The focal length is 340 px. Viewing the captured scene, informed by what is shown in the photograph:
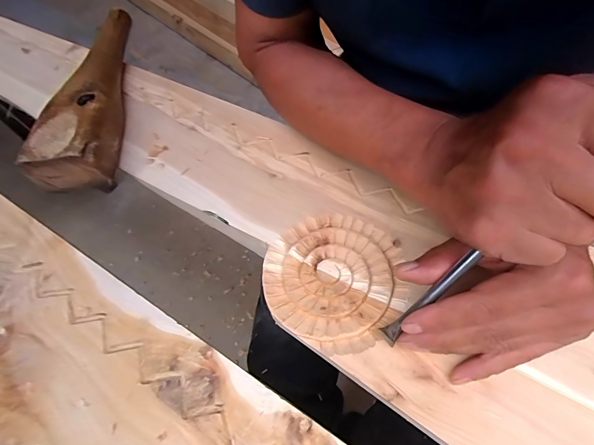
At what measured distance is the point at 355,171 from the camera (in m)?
0.33

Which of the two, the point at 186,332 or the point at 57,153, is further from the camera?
the point at 57,153

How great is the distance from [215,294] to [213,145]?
0.65 meters

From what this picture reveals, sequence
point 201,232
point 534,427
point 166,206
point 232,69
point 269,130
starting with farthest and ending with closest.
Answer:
point 232,69 > point 166,206 > point 201,232 > point 269,130 > point 534,427

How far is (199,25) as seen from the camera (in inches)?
59.09

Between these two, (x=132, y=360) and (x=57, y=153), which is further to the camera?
(x=57, y=153)

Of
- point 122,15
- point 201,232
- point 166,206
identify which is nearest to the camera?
point 122,15

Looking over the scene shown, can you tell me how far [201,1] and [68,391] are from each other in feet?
5.16

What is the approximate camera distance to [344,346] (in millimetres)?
251

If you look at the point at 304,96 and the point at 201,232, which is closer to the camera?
the point at 304,96

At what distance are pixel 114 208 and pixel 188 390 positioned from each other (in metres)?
1.04

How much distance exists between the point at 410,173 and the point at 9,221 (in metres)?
0.37

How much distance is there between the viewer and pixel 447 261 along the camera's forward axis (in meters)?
0.21

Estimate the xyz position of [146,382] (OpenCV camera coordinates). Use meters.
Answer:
(-0.109, 0.118, 0.251)

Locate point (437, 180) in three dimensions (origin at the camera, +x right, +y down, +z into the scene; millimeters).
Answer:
(88, -26, 206)

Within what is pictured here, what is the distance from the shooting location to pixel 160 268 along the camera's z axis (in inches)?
39.56

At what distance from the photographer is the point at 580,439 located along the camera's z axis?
0.20 meters

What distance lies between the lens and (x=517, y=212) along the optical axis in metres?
0.15

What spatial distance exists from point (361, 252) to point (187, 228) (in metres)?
0.85

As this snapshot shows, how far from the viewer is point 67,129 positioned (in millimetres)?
341

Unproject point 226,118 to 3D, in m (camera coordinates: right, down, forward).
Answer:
(-0.076, -0.115, 0.390)

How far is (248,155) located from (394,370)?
24.5 cm

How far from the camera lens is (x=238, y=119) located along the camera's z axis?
0.39 metres
